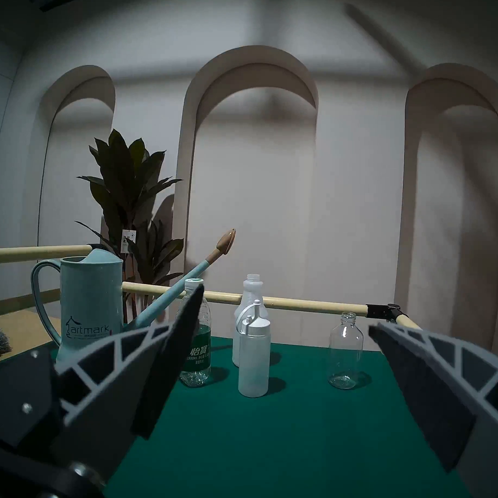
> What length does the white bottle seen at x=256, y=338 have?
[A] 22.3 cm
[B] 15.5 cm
[B] 15.5 cm
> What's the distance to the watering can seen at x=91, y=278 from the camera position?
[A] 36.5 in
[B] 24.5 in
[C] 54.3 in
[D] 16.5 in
[D] 16.5 in
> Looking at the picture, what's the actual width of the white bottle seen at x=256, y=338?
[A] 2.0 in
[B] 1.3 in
[A] 2.0 in
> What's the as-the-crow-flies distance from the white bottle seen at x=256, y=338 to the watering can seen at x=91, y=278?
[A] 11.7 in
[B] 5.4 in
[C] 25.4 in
[A] 11.7 in
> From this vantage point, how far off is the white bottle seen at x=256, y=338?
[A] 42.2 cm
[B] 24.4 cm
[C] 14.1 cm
[A] 42.2 cm
